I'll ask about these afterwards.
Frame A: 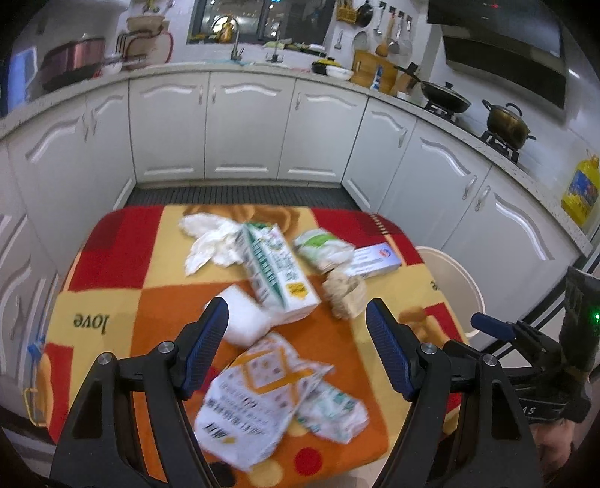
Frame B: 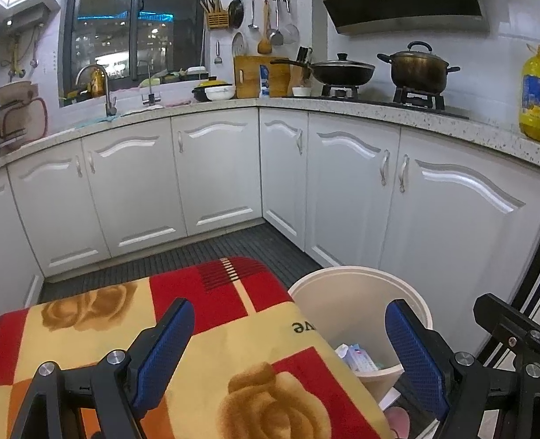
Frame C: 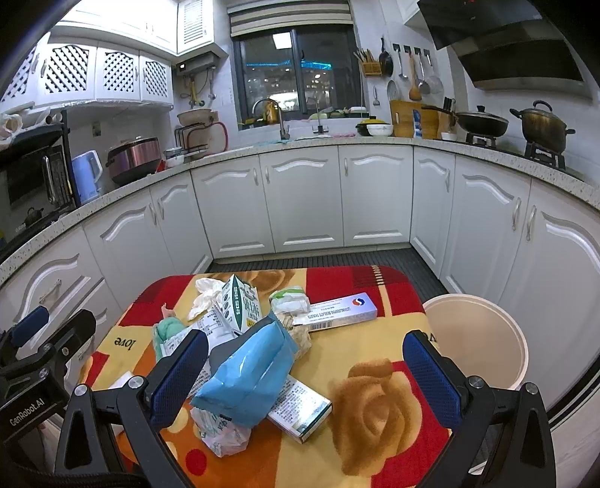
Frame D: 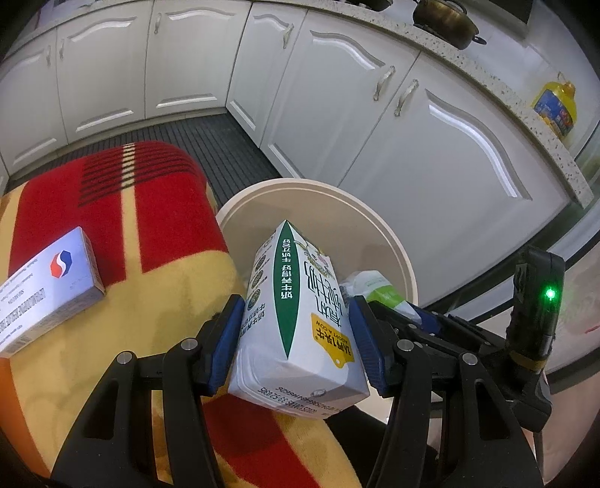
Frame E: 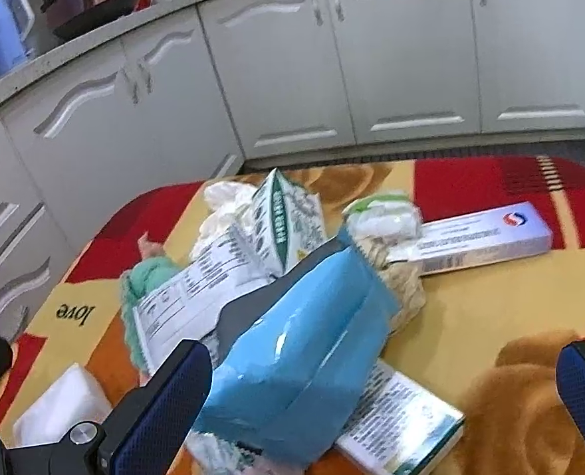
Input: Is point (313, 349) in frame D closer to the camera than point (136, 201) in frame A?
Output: Yes
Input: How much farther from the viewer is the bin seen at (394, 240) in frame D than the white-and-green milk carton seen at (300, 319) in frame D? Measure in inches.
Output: 8.9 in
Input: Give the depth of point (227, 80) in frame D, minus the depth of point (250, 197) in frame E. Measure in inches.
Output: 23.6 in
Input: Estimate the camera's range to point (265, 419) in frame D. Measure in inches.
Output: 3.9 in
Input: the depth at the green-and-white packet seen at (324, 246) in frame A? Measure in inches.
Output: 11.7 in
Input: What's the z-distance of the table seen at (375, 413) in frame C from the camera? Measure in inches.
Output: 8.0 in
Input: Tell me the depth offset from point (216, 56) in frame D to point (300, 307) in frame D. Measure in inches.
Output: -28.2 in
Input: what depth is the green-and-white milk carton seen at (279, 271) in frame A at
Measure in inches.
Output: 9.4 in
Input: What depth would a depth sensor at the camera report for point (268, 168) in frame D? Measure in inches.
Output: 38.4 in
